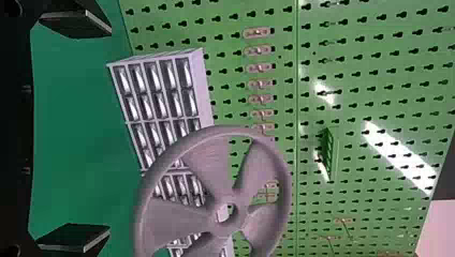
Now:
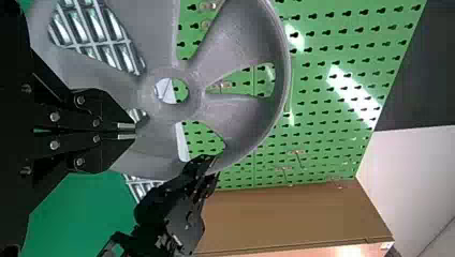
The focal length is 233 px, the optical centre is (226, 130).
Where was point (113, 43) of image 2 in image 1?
[173, 119]
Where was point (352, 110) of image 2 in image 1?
[403, 178]
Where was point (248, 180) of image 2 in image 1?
[290, 249]
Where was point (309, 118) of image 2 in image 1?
[355, 185]
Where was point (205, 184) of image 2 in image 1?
out of view
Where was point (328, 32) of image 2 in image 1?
[371, 103]
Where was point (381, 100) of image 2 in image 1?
[436, 168]
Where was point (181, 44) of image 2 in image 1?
[229, 115]
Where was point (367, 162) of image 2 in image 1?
[427, 235]
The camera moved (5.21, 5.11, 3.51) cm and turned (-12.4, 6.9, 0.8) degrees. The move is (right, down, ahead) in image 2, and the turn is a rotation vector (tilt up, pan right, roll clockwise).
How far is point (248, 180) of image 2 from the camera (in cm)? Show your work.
In image 1: (290, 249)
Lens distortion: small
Without the rotation = (290, 249) rotated by (12.4, -6.9, -0.8) degrees = (258, 188)
Disparity in x = 258 - 248 = 10 px
Pixels from centre = 258 - 226 = 32 px
Depth = (focal length * move right - pixels from centre * move ahead) / disparity = (233 * 5.21 - 32 * 3.51) / 10 = (1213.93 - 112.32) / 10 = 1101.61 / 10 = 110.2 cm
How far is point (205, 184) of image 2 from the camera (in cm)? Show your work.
In image 1: out of view, so can't triangulate
Depth by eye ≈ 34.0 cm
